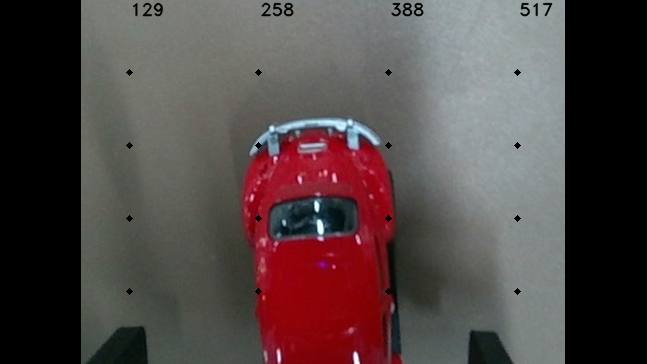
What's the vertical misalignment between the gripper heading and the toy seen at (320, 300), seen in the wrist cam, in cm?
Around 2.6 centimeters up, I think.

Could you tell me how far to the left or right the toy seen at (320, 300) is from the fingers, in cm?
Approximately 0.4 centimeters right.

